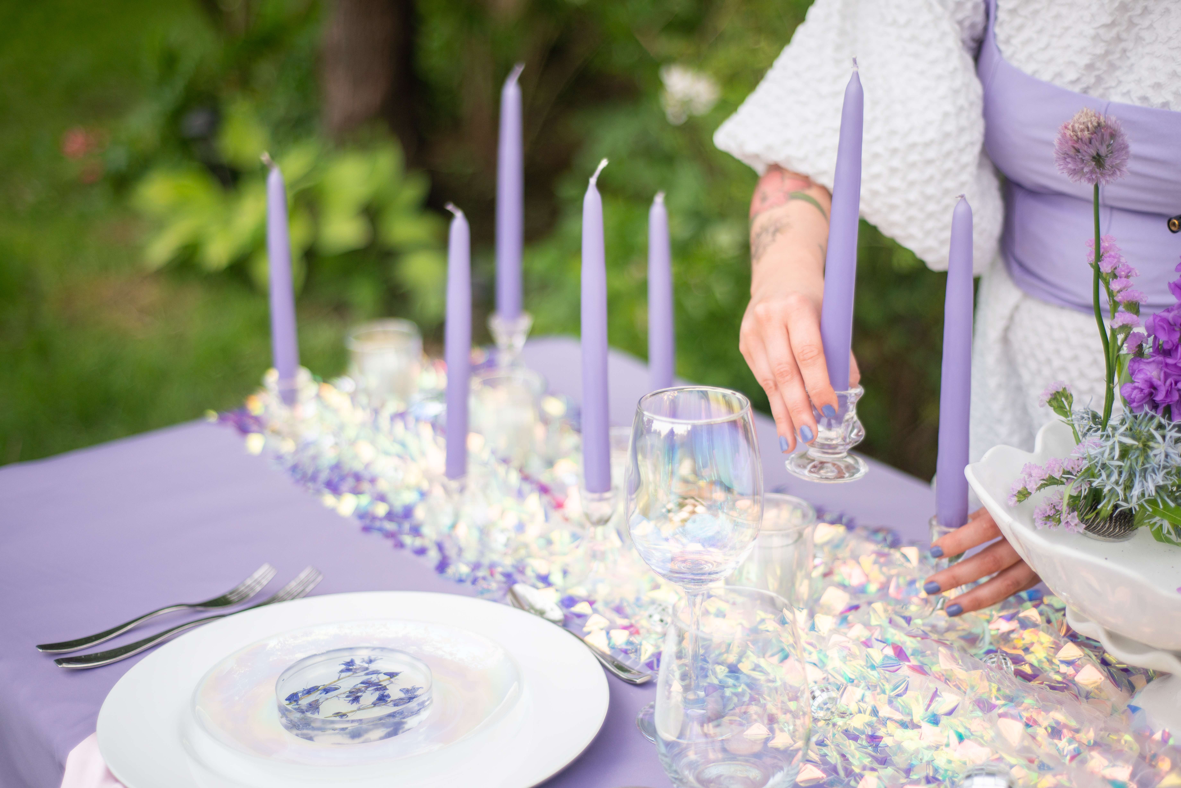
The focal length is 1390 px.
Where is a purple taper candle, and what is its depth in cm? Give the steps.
Position in the image: (594, 343)
Endpoints: (596, 492), (599, 163)
Size in pixels = sqrt((599 - 596)^2 + (492 - 163)^2) = 329 px
Physical size: about 22.2 cm
Depth = focal length * physical size / size in pixels = 1390 * 22.2 / 329 = 93.8 cm
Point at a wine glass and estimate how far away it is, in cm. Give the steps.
Position in the image: (693, 488)
Endpoints: (648, 734), (698, 386)
Size in pixels = sqrt((698 - 648)^2 + (734 - 386)^2) = 352 px
Physical size: about 19.5 cm
Depth = focal length * physical size / size in pixels = 1390 * 19.5 / 352 = 77.0 cm
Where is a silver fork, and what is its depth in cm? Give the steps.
Position in the image: (157, 638)
Endpoints: (58, 666), (322, 577)
Size in pixels = sqrt((322 - 58)^2 + (666 - 577)^2) = 279 px
Physical size: about 19.2 cm
Depth = focal length * physical size / size in pixels = 1390 * 19.2 / 279 = 95.7 cm
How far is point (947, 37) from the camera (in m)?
1.072
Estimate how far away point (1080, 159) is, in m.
0.751
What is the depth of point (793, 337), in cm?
90.2
